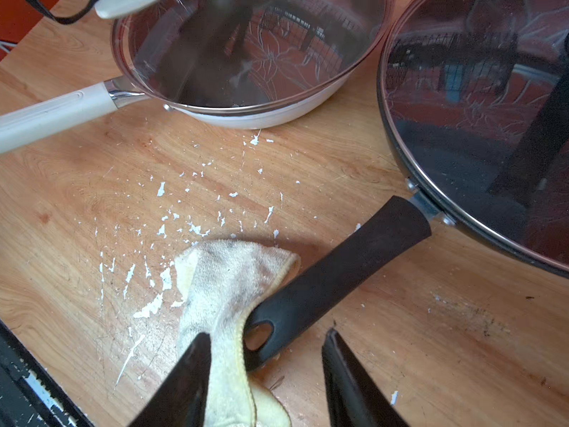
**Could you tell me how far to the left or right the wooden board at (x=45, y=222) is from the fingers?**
315 millimetres left

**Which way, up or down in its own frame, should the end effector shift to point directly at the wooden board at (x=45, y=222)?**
Down

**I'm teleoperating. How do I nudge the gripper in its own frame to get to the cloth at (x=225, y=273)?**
44 millimetres left / 71 millimetres down / 122 millimetres forward

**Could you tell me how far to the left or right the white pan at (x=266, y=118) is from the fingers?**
4 millimetres left

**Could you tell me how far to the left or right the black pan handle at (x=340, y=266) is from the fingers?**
47 millimetres right

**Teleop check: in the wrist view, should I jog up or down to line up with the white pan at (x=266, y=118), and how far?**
52 millimetres up

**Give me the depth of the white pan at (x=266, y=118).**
Approximately 264 millimetres

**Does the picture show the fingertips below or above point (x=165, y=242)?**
Below

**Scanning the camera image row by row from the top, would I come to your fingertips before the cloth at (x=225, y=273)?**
No

